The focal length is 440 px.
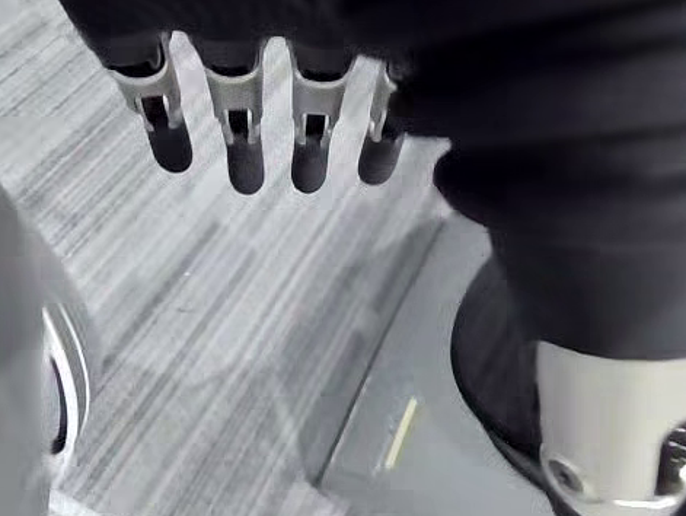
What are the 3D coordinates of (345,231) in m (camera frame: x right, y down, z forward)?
(0.003, -0.047, 0.749)

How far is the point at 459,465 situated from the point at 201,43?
1.627ft

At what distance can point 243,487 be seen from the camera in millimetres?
579

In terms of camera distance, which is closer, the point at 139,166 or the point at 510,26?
the point at 510,26

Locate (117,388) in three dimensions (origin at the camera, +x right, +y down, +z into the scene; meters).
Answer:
(-0.277, 0.159, 0.533)

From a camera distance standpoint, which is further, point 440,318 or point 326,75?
point 440,318

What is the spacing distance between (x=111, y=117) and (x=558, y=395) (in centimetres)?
67.3

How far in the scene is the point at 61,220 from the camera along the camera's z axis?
54.1cm

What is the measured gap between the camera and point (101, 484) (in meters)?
0.51

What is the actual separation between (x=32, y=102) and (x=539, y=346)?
0.68 meters

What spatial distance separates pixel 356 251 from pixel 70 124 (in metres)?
0.46

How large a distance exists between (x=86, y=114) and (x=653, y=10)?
0.68 m

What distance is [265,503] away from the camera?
58.8 centimetres

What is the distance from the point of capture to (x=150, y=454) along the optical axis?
0.54 m

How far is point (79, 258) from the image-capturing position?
0.54 m

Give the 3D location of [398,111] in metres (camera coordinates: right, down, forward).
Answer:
(0.009, -0.024, 0.072)

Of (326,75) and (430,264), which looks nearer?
(326,75)

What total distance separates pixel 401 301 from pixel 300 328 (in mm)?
199

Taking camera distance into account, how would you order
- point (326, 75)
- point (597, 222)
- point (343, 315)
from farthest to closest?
point (343, 315) > point (326, 75) > point (597, 222)

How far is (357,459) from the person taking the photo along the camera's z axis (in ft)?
2.06

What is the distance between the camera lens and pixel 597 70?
0.161ft

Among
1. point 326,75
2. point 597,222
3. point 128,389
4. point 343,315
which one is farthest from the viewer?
point 343,315

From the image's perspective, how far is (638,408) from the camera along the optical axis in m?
0.07
